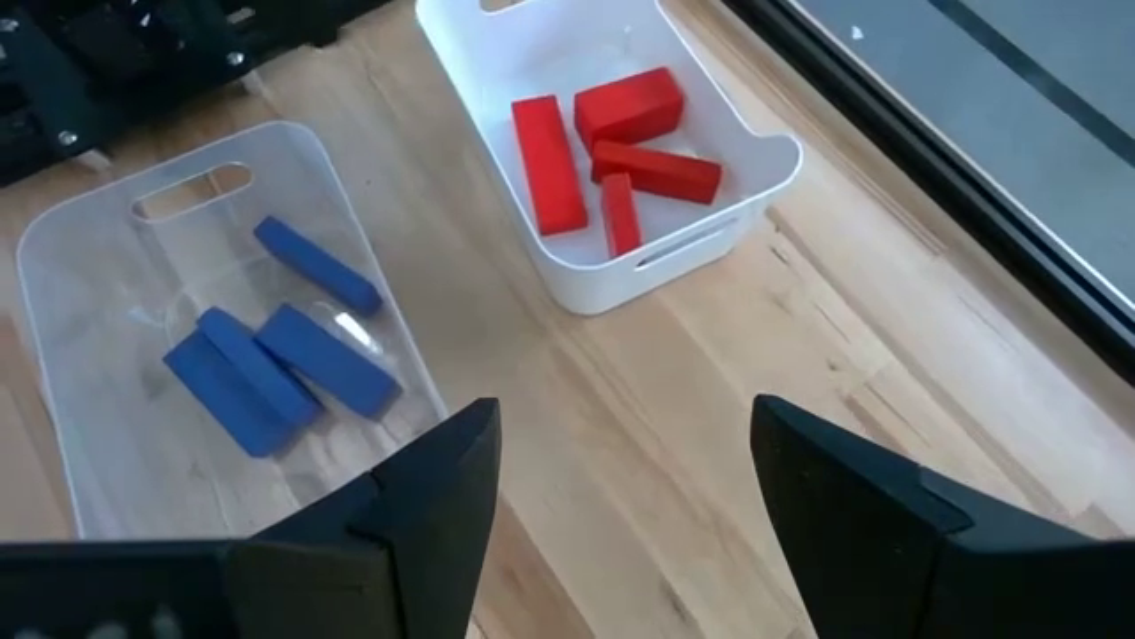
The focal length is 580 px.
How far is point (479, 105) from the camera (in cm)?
37.9
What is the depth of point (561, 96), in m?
0.381
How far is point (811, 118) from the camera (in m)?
0.386
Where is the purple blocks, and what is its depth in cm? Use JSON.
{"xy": [284, 355], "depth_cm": 30.0}
